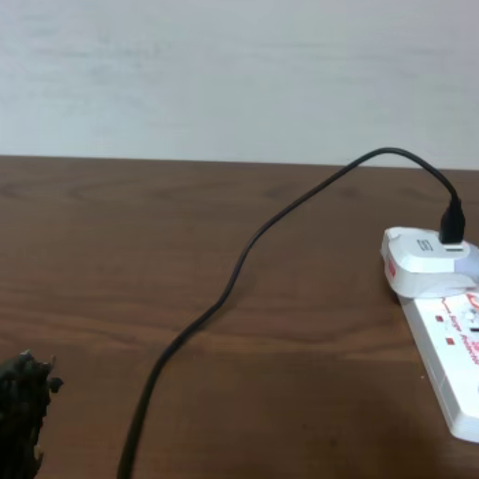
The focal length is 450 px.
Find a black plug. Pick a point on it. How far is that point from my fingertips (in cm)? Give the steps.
Where the fingertips would meet: pixel (253, 393), depth ≈ 9.5 cm
Black plug: pixel (452, 231), depth ≈ 34.0 cm
Forward = object depth - fingertip depth = 34.0 - 9.5 = 24.5 cm
Right of the fingertips ≈ 15.2 cm
Down from the fingertips ≈ -3.4 cm
Straight-line distance = sqrt(forward^2 + right^2 + down^2) = sqrt(24.5^2 + 15.2^2 + (-3.4)^2) = 29.0 cm
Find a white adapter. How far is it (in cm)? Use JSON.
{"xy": [433, 268], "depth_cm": 33.1}
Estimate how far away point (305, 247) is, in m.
0.439
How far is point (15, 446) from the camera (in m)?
0.084
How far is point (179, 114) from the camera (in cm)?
59.4
